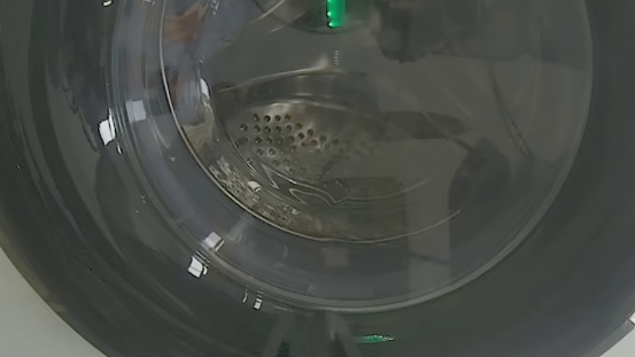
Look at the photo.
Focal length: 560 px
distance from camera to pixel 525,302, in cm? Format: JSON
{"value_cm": 37.8}
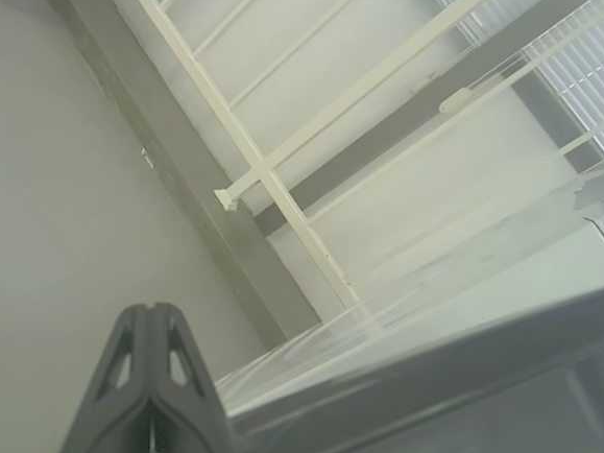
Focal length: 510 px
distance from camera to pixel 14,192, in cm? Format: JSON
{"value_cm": 91.8}
